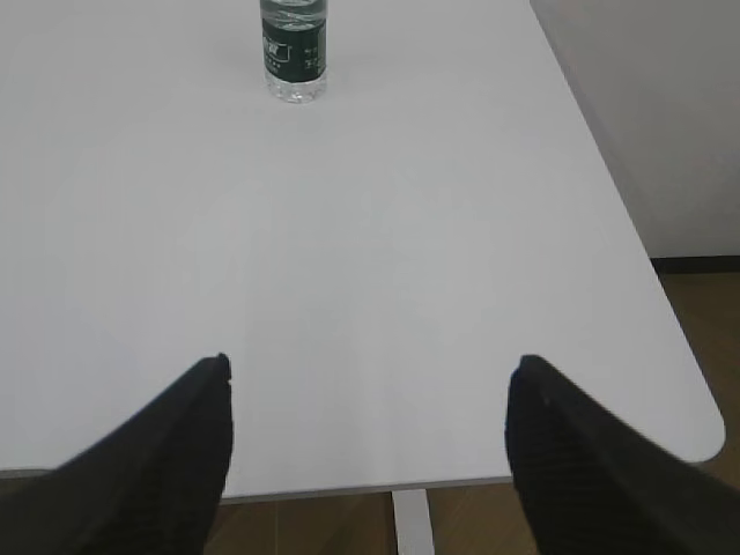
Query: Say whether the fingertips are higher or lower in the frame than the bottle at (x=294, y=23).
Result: Lower
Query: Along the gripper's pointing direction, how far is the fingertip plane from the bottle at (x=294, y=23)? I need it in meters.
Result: 0.433 meters
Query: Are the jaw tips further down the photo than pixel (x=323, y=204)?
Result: Yes
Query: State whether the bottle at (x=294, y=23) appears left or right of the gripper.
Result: Left
